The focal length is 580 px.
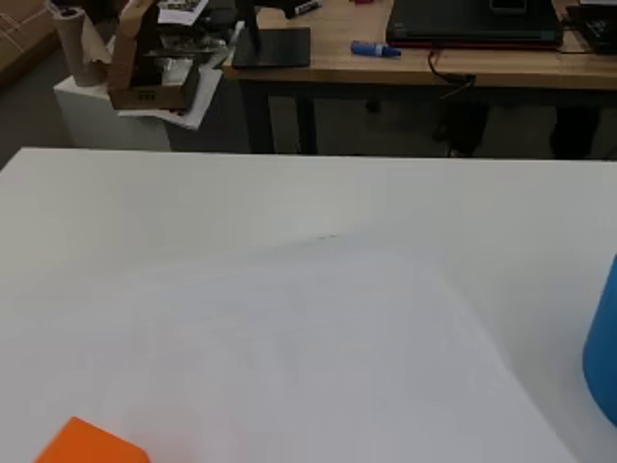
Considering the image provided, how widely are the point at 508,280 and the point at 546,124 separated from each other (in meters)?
2.018

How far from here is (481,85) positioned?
3.966 ft

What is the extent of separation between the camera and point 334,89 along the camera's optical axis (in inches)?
50.09

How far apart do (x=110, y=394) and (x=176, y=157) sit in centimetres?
37.5

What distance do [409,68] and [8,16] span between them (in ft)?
8.941

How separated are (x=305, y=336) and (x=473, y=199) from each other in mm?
276

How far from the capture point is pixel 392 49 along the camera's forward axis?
1.258 metres

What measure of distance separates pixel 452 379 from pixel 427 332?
0.173 ft

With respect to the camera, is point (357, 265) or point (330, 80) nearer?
point (357, 265)

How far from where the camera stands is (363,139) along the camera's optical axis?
2437 millimetres

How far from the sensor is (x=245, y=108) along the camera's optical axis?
1361 millimetres

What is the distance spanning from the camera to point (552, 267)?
0.599 meters

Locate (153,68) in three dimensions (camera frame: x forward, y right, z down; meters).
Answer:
(1.625, -0.436, -0.451)

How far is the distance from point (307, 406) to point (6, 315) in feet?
1.071

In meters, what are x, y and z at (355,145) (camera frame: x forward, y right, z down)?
(2.410, 0.183, -0.355)

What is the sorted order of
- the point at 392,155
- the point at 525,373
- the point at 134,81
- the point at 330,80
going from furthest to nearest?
the point at 392,155 > the point at 134,81 > the point at 330,80 > the point at 525,373

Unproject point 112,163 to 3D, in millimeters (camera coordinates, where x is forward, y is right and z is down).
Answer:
(797, -269, -93)

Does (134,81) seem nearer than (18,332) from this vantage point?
No

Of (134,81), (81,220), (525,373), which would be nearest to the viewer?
(525,373)

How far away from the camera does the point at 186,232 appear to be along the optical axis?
2.221ft

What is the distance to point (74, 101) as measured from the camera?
5.639 ft

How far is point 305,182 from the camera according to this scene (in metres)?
0.737

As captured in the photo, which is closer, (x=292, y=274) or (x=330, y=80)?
(x=292, y=274)
